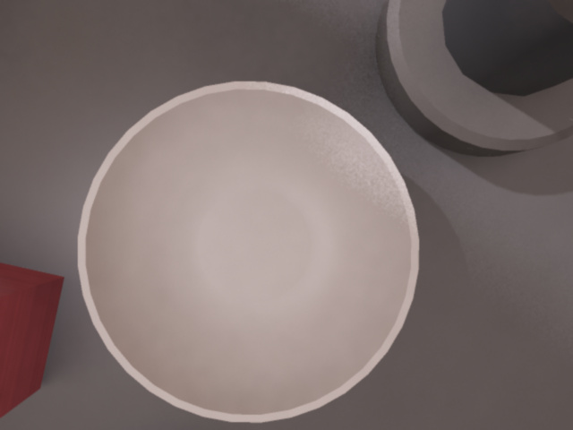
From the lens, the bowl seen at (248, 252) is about 0.24 meters away.
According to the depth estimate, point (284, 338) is 0.24 meters from the camera.
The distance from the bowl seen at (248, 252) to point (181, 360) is 0.06 meters.
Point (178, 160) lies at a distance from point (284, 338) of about 0.09 meters.
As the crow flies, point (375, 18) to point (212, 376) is 0.18 meters.
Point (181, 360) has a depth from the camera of 0.22 meters.
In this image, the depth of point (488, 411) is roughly 0.25 meters.
